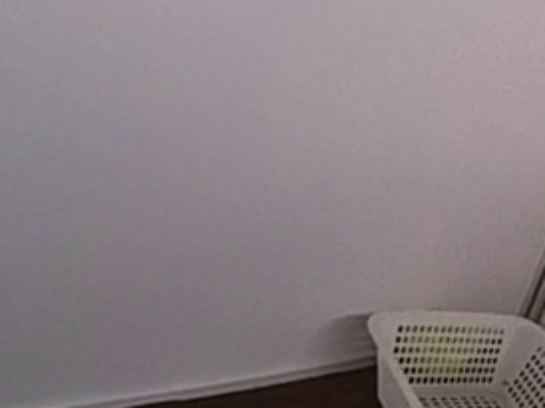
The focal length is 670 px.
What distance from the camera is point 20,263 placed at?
613 mm

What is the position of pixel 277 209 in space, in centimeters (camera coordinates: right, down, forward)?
(0.5, 0.7, 73.6)

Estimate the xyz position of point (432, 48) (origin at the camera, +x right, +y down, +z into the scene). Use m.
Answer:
(0.185, -0.180, 0.748)

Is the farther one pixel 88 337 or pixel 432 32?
pixel 432 32

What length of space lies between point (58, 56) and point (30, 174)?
111mm

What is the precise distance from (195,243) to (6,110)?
24.6 cm

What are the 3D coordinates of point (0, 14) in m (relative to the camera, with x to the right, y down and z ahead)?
(-0.221, -0.165, 0.518)

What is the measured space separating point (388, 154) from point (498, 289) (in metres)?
0.358

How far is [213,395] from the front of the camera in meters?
0.771

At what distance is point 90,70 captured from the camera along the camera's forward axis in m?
0.576

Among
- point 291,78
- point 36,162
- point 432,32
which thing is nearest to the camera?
point 36,162

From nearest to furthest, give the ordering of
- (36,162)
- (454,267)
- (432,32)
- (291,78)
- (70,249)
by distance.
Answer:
(36,162)
(70,249)
(291,78)
(432,32)
(454,267)

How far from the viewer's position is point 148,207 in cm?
65.8

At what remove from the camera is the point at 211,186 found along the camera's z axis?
682 millimetres

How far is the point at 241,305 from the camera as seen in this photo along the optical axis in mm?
765

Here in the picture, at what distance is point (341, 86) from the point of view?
27.96 inches

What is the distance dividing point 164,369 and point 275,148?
0.926 feet

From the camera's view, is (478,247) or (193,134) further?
(478,247)

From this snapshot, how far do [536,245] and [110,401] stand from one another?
2.233 feet

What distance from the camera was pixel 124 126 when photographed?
2.009ft

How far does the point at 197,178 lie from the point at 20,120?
0.189 meters

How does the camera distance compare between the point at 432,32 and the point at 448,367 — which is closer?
the point at 432,32

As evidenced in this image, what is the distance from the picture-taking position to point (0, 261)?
60.2cm
